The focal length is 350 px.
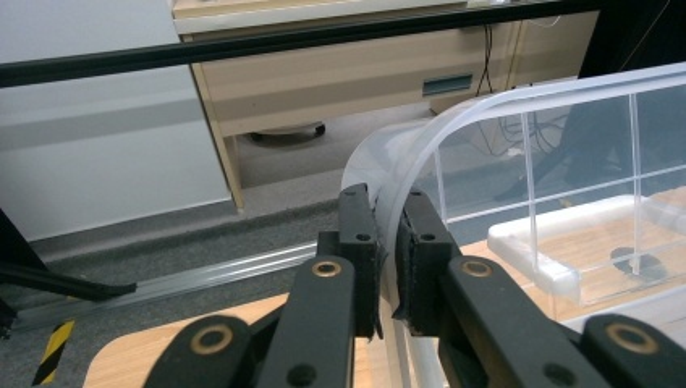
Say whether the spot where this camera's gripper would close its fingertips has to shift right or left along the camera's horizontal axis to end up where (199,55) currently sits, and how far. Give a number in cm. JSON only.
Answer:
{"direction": "left", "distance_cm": 32.4}

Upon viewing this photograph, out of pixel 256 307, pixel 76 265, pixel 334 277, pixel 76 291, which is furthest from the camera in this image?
pixel 76 265

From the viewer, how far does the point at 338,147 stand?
1752 mm

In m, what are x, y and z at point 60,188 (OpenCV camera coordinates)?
(-0.930, -0.016, 1.143)

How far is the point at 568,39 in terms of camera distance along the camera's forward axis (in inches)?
54.91

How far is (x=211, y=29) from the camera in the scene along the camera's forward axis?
3.321 feet

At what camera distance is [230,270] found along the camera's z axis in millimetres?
1168

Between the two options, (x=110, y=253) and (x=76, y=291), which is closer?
(x=76, y=291)

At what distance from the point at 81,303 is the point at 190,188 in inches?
18.93

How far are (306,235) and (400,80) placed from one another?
0.674m

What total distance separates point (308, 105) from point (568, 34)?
1075mm

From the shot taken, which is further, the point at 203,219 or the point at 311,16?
the point at 203,219

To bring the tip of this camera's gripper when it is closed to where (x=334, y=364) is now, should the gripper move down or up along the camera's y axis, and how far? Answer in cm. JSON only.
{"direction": "down", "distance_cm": 1.7}

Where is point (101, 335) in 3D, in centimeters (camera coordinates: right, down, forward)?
(-68.7, 40.3, 98.6)

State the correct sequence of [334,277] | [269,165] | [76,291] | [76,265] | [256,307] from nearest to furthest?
[334,277]
[256,307]
[76,291]
[76,265]
[269,165]

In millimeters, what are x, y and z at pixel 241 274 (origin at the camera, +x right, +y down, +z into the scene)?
(-337, 267, 1158)

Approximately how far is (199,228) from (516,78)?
140.7cm

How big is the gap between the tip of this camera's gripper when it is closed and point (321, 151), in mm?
1647

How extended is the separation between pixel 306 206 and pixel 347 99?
1.474 ft

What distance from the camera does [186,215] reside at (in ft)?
4.403

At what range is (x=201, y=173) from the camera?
1261mm

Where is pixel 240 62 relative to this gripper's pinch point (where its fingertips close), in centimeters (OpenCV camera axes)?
(-33.9, -42.5, 100.1)

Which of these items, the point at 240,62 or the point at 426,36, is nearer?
the point at 240,62

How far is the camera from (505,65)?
4.591 ft

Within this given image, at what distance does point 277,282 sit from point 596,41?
1.343m

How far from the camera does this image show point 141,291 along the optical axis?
1.105m

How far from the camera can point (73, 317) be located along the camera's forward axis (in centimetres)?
103.3
